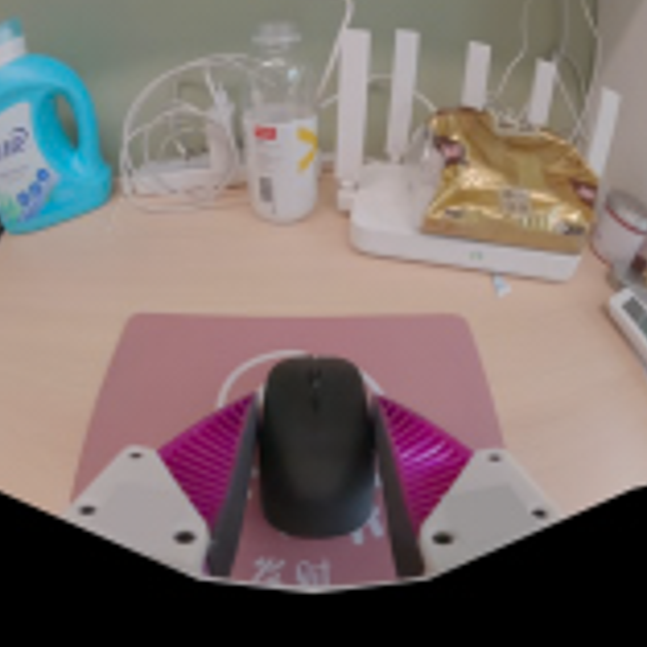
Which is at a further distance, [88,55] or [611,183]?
[611,183]

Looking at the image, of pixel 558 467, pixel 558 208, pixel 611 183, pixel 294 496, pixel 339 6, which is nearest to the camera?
pixel 294 496

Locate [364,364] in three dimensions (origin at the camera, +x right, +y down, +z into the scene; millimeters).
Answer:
(27, 28, 237)

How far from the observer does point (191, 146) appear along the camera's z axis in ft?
1.281

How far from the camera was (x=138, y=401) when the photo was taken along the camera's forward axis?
0.692ft

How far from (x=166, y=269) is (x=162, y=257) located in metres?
0.020

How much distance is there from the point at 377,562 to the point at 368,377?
0.119m

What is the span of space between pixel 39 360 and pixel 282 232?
0.823 ft

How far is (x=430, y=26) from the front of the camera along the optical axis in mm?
288

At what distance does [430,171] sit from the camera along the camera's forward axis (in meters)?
0.257

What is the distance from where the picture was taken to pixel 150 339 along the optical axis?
244 mm

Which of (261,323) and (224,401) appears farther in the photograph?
(261,323)

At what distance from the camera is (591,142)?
225 mm

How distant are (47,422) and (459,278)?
0.345 metres

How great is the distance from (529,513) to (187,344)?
0.753 ft

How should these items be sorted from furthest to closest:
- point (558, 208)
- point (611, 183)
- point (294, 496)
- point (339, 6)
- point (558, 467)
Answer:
point (611, 183) → point (339, 6) → point (558, 208) → point (558, 467) → point (294, 496)

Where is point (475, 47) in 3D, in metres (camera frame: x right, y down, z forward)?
(0.152, -0.257, 0.246)

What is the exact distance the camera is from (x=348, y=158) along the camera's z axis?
0.300m

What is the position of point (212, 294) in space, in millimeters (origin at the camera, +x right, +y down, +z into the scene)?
(-88, -21, 276)

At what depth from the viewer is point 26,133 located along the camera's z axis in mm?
248

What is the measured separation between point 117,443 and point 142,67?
1.331 ft

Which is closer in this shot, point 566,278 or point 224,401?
point 224,401

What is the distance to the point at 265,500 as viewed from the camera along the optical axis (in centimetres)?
14.6
